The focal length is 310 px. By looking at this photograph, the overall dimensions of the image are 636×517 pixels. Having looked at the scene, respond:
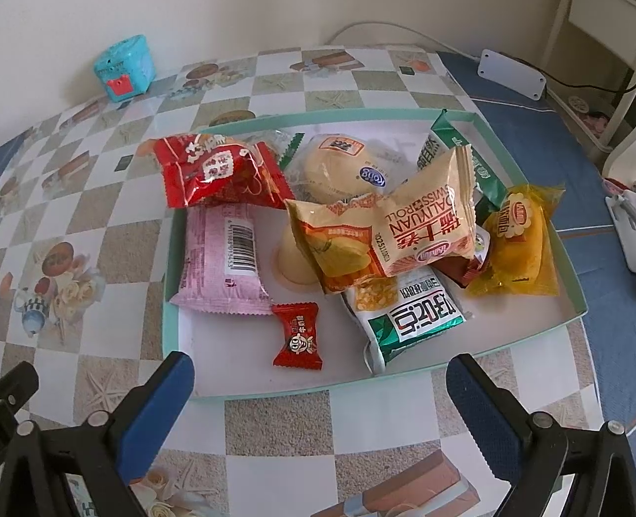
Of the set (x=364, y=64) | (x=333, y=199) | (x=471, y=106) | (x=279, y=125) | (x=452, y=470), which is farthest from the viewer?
(x=364, y=64)

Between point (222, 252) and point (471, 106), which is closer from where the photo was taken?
point (222, 252)

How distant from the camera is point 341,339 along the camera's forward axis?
0.19 metres

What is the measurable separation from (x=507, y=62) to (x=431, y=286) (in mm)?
444

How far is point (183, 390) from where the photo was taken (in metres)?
0.09

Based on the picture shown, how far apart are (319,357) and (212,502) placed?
119mm

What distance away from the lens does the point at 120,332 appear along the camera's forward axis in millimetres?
191

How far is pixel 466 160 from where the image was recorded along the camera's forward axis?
0.423 feet

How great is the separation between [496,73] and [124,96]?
600mm

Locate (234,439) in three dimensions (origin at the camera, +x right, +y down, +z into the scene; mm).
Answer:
(-51, 110, 157)

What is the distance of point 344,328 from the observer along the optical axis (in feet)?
0.62

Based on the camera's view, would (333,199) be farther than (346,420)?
Yes

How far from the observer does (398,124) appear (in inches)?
10.99

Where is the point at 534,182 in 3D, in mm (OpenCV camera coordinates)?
(233, -83, 260)

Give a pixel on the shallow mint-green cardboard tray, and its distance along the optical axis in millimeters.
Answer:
(577, 307), 169 millimeters

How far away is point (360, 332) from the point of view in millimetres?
189

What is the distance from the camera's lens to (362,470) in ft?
0.48

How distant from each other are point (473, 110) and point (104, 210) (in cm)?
44.2
